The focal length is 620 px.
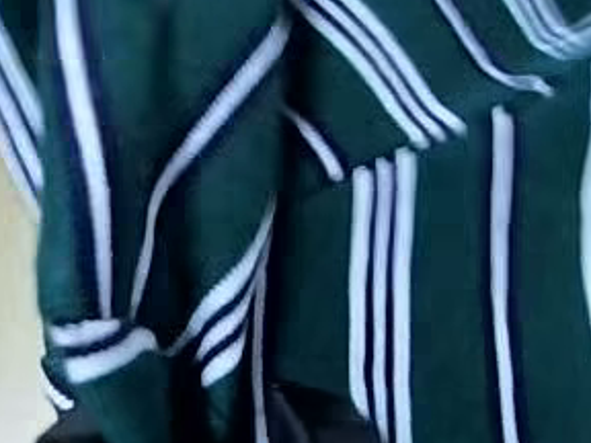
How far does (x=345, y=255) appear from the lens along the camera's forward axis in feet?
0.427

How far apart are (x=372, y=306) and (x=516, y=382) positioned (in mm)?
32

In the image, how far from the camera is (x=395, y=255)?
0.134m

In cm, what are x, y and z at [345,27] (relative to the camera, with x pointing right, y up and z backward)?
(1.1, 4.5, -16.2)

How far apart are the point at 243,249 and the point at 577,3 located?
116 millimetres

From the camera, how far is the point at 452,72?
16.2cm

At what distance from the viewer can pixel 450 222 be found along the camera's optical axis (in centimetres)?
14.1

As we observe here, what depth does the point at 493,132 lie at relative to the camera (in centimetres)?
15.4

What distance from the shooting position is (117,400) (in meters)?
0.073

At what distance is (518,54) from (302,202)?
7.0 cm

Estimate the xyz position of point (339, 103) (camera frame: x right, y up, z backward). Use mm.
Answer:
(10, 27, -153)

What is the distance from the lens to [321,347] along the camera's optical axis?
115mm

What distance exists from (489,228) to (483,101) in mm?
34

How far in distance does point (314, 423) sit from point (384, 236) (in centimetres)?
6.6

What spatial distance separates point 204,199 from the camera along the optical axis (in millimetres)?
108

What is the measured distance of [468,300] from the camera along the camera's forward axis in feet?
0.431

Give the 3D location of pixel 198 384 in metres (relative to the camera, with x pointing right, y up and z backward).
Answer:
(-0.014, -0.024, -0.090)
